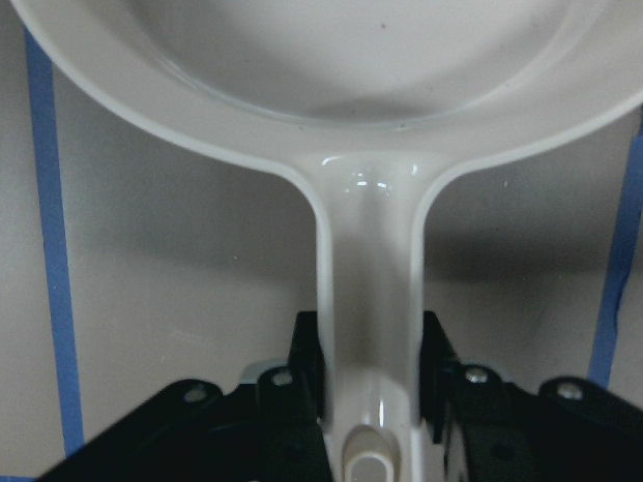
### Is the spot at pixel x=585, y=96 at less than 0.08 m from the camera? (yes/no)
No

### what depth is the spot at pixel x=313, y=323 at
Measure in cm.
14.0 cm

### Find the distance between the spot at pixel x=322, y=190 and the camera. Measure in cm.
14.0 cm

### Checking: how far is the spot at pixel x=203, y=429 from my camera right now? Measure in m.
0.094 m

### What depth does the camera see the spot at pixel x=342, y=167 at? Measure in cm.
14.5 cm

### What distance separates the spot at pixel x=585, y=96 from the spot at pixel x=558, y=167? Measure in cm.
6.3 cm

